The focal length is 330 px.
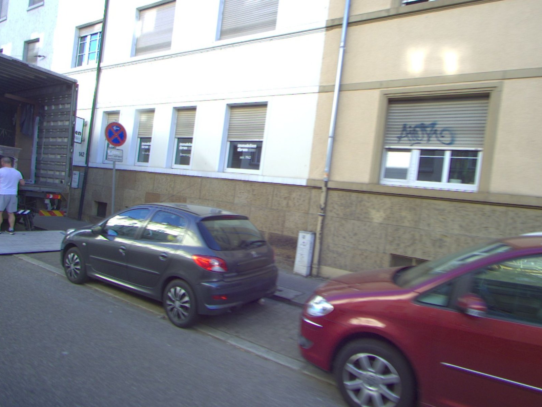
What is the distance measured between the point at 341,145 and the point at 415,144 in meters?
1.48

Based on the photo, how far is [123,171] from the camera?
1115 centimetres

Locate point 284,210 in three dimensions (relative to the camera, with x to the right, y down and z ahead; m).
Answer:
(0.32, 0.16, 7.82)

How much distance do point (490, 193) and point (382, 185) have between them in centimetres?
190

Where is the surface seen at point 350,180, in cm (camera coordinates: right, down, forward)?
(168, -46, 706)

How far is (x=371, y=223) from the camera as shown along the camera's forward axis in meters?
6.73

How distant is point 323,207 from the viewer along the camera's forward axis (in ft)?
23.6

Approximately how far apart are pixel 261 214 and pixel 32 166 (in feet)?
22.1

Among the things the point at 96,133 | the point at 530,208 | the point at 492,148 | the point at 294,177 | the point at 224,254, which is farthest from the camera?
the point at 96,133

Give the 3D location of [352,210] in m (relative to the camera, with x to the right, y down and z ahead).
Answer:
(1.71, 0.15, 6.94)

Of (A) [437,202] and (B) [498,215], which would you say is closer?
(B) [498,215]

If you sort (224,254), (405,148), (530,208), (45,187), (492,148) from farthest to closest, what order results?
(45,187), (405,148), (492,148), (530,208), (224,254)

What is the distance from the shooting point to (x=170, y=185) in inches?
390

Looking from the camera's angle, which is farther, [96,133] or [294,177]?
[96,133]

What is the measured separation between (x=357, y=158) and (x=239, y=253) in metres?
3.86

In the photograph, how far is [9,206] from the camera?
306 inches

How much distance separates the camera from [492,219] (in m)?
5.62

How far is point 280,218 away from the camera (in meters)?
7.83

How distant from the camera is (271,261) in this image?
479 cm

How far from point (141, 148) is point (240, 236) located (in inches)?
315

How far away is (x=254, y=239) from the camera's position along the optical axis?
4.75m

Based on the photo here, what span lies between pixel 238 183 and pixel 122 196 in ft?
15.6

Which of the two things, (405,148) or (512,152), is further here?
(405,148)
